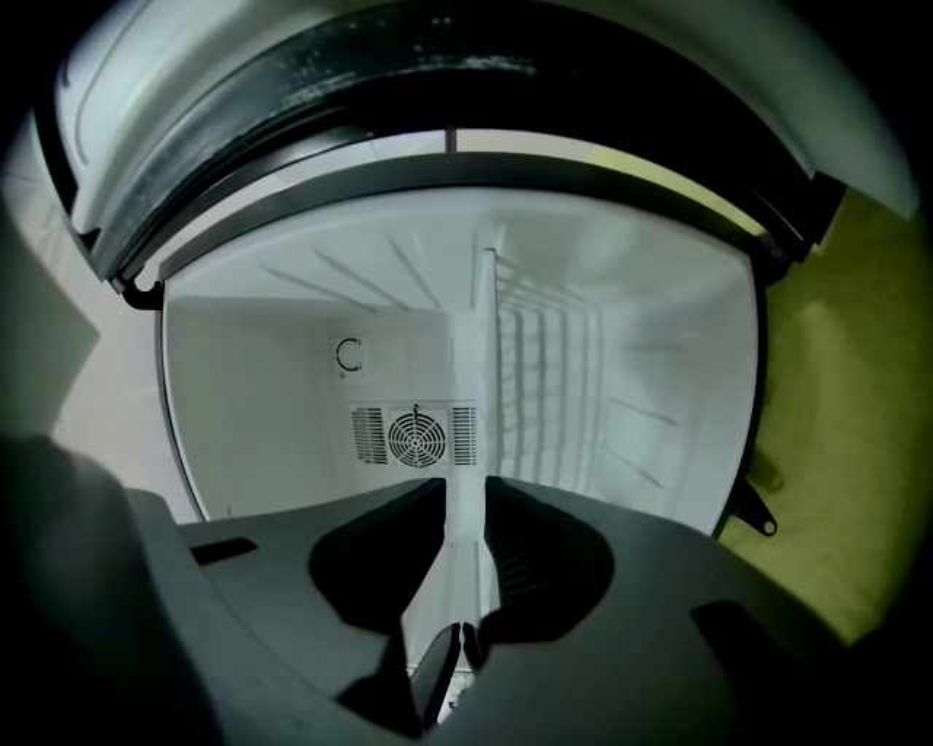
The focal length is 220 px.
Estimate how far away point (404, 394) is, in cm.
28.9
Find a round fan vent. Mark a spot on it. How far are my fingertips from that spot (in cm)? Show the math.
Where the fingertips would meet: pixel (450, 470), depth ≈ 10.7 cm
Round fan vent: pixel (416, 436), depth ≈ 29.1 cm
Ahead = object depth − fingertip depth = 29.1 − 10.7 = 18.4 cm
Right of the fingertips ≈ -5.8 cm
Down from the fingertips ≈ 4.2 cm
Distance = √(ahead² + right² + down²) = √(18.4² + (-5.8)² + 4.2²) = 19.7 cm
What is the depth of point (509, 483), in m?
0.095
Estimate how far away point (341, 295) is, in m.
0.171
